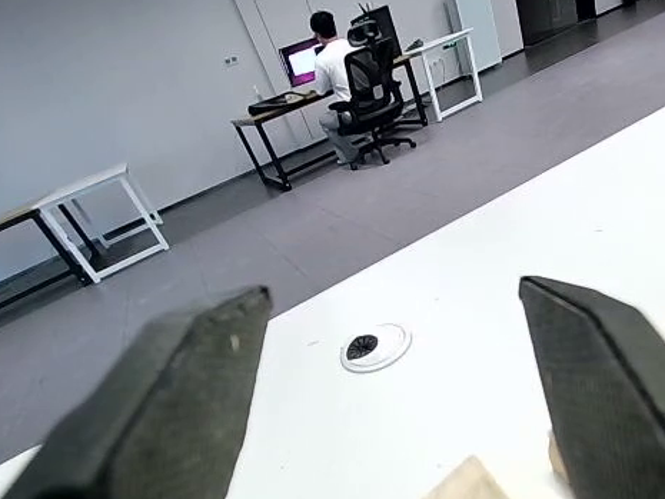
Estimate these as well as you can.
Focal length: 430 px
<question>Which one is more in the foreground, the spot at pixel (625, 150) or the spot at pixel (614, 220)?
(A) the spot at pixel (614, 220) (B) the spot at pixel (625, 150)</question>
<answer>A</answer>
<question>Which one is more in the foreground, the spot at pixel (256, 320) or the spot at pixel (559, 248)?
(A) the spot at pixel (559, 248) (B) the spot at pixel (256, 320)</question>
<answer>B</answer>
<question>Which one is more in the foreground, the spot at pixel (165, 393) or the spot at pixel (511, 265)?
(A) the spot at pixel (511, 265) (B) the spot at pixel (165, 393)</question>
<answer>B</answer>
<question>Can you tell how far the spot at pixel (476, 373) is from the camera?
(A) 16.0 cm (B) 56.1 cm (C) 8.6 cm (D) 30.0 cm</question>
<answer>D</answer>
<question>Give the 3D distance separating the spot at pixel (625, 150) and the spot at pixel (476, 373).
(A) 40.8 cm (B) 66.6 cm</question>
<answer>A</answer>
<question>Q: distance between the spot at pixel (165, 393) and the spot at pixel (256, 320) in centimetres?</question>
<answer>3.4 cm.</answer>
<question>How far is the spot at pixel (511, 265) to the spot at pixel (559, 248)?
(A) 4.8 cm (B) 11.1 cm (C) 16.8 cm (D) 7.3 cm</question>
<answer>A</answer>
